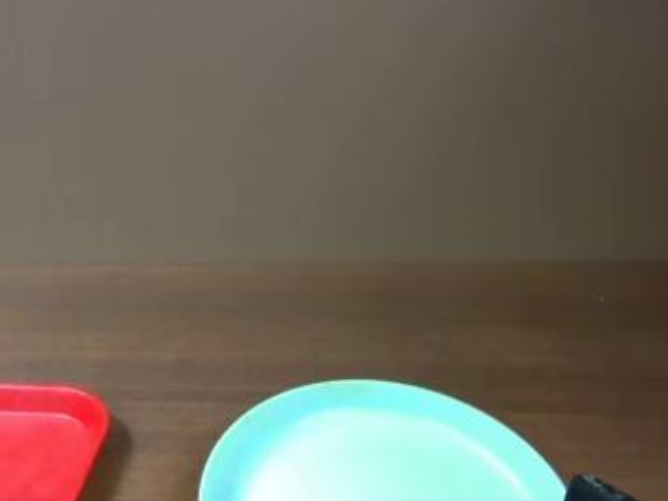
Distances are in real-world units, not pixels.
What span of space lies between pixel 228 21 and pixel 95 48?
11.9 cm

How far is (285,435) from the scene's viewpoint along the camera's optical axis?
0.348m

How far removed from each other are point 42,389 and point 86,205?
24.7 cm

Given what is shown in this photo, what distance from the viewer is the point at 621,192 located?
620 mm

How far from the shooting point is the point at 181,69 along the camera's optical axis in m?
0.538

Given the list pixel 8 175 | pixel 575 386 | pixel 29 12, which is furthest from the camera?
pixel 8 175

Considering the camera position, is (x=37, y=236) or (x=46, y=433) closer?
(x=46, y=433)

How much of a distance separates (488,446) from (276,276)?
0.292 metres

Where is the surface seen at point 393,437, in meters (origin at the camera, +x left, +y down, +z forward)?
(-0.034, 0.110, 0.362)

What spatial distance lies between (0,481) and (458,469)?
0.258m

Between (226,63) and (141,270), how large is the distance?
0.213m

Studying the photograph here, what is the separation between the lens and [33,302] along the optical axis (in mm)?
527

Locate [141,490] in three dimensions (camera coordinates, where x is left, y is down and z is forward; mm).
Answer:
(108, 135, 329)

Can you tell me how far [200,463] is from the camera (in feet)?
1.152

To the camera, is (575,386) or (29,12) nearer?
(575,386)

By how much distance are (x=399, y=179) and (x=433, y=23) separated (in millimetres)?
138

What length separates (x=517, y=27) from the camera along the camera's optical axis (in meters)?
0.549

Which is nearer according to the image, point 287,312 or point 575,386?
point 575,386

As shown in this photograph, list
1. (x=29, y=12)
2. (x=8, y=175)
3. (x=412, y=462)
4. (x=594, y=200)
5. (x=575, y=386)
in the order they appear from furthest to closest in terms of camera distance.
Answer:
(x=594, y=200) > (x=8, y=175) > (x=29, y=12) > (x=575, y=386) > (x=412, y=462)

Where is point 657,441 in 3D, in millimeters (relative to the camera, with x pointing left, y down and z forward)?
(-197, 117, 395)

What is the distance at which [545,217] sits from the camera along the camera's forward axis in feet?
2.049

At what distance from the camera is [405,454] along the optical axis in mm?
353

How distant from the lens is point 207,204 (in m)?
0.592
